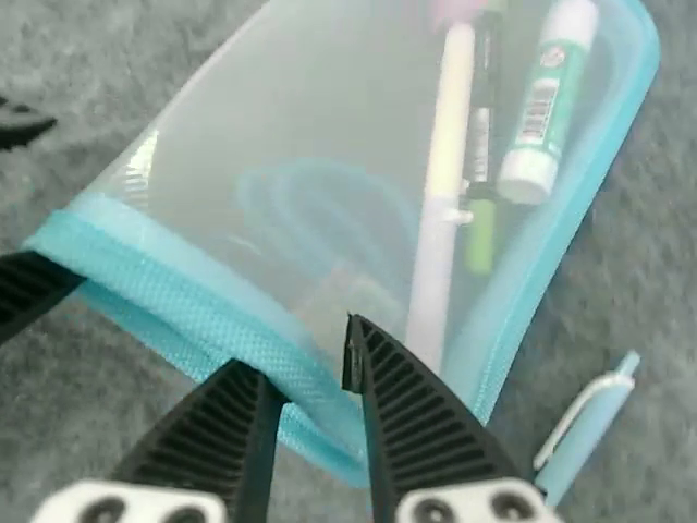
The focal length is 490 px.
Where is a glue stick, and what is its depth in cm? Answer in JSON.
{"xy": [549, 99], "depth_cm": 20.7}
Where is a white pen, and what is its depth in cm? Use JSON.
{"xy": [442, 217], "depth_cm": 18.6}
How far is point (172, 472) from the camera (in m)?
0.081
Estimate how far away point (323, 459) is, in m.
0.147
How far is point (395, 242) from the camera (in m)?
0.178
